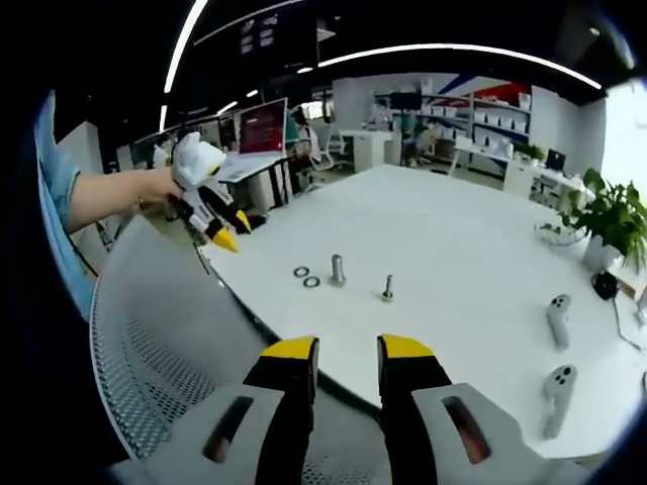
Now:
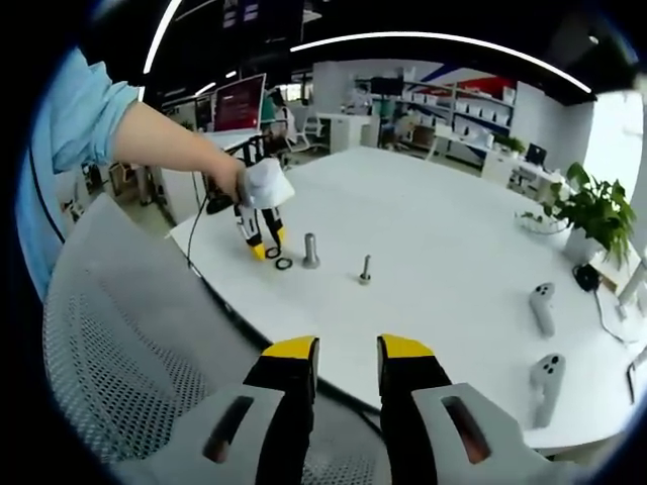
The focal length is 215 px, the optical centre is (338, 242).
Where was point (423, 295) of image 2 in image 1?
[442, 311]
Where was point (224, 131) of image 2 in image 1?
[250, 154]
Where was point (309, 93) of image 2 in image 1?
[331, 110]
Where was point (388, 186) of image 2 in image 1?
[411, 205]
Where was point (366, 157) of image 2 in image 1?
[389, 175]
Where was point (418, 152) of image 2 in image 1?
[440, 165]
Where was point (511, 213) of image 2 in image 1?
[530, 226]
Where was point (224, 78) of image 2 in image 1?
[246, 98]
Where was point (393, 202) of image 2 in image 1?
[416, 221]
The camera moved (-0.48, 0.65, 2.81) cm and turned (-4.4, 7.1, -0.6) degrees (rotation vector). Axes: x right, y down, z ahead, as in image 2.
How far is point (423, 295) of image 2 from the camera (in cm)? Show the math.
Match in image 1: (442, 311)
Lens distortion: too large to triangulate
Estimated depth ≈ 35.1 cm
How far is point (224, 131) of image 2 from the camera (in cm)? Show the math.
Match in image 1: (250, 154)
Lens distortion: too large to triangulate
Estimated depth ≈ 76.1 cm
